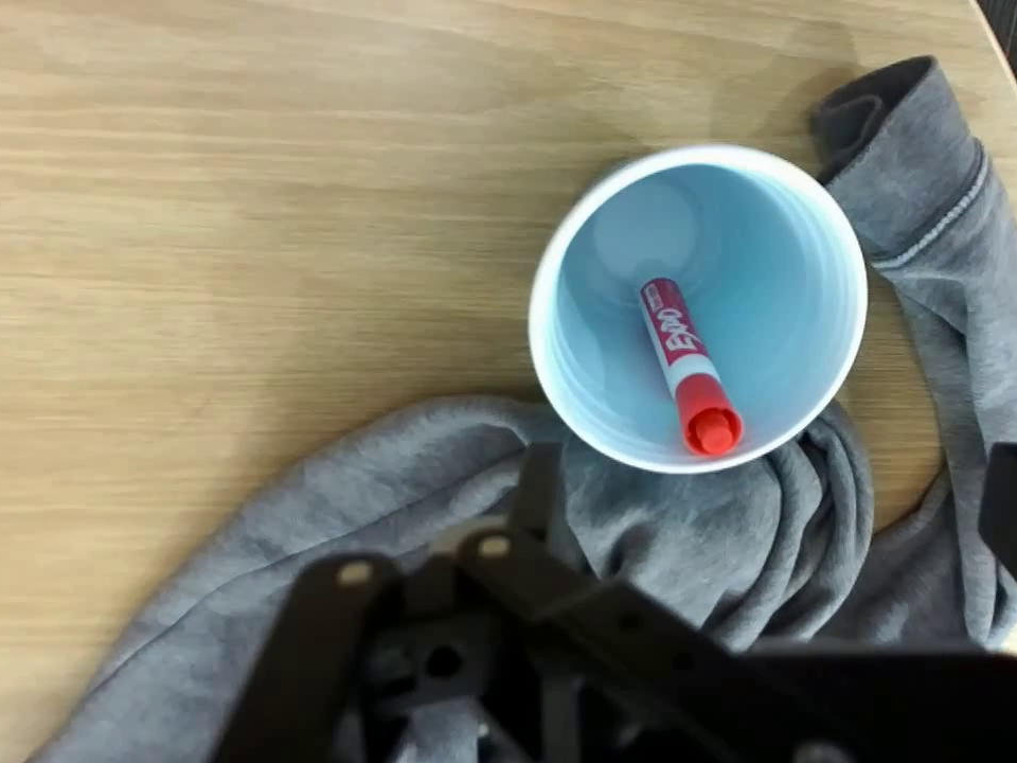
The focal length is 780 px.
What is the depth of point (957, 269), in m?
0.293
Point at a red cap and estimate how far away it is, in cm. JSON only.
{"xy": [711, 425], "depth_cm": 22.7}
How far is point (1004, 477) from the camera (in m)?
0.151
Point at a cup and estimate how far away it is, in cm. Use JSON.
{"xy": [711, 218], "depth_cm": 30.8}
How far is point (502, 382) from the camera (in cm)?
34.7
